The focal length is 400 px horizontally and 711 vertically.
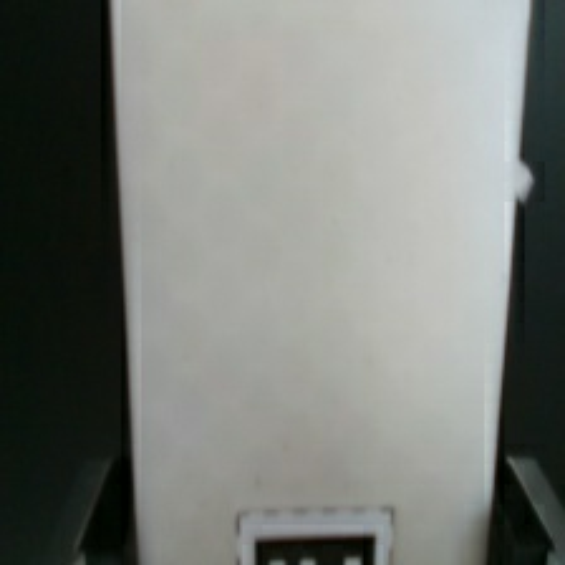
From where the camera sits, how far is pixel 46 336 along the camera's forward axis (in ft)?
0.79

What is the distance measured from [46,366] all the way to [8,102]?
0.290 feet

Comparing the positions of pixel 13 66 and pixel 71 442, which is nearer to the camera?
pixel 13 66

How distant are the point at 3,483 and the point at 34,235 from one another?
97 millimetres

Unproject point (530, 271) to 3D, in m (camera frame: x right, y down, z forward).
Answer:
(0.146, -0.002, 0.238)

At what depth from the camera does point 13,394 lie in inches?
9.63

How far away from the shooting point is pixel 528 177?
0.750ft

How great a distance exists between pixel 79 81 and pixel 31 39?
0.03m

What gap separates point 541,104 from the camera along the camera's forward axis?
0.730ft

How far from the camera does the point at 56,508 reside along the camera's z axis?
0.26 m

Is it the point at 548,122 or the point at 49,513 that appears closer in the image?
the point at 548,122

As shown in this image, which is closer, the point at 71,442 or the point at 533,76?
the point at 533,76

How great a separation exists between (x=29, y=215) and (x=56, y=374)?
56 millimetres

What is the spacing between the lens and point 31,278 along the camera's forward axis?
0.23 metres

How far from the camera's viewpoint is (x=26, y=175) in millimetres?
224

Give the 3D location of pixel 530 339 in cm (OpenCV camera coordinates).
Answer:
(15.0, 2.1, 24.5)

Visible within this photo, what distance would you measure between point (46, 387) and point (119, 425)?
0.04 metres

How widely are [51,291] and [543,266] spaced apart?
0.955 ft

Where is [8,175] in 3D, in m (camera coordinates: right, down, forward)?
(-0.156, -0.032, 0.224)

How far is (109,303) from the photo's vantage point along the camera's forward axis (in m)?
0.24

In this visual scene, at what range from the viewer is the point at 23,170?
224 mm
